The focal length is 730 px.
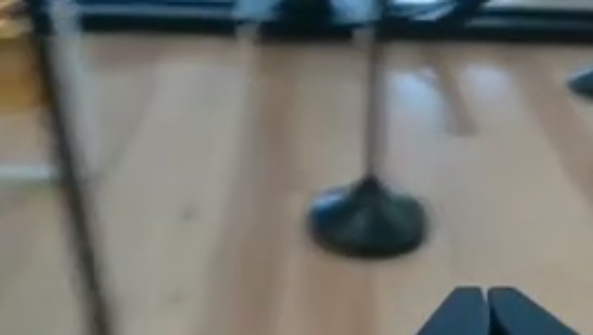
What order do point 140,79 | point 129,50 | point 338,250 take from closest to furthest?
point 338,250
point 140,79
point 129,50

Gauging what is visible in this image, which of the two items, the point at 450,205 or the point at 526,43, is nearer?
the point at 450,205

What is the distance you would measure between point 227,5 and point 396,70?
20.1cm

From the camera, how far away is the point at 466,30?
727mm

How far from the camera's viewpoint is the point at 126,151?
1.675 ft

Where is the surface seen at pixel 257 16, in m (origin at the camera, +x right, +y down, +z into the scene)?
(-0.034, -0.145, 0.728)

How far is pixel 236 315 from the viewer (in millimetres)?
355

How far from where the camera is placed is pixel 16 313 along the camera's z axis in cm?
36.2

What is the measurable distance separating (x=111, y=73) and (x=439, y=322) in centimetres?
58.2

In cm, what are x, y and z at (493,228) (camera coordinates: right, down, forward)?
(11.6, 3.6, 41.6)

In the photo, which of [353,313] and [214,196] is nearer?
[353,313]

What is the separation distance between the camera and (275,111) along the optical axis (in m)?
0.57

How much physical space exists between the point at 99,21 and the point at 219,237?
399 millimetres

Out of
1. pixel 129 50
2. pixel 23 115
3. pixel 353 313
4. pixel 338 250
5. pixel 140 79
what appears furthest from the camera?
pixel 129 50

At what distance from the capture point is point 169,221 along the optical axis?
1.417ft

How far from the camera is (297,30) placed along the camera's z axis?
0.73 metres

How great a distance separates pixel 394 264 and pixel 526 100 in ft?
0.87

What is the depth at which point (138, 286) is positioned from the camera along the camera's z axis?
14.90 inches

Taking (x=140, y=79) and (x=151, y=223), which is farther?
(x=140, y=79)

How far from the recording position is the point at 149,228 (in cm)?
42.5

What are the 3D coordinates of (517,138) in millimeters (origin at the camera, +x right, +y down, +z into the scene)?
(165, -22, 525)

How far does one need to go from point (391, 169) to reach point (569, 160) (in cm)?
12.8

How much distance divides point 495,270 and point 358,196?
88mm
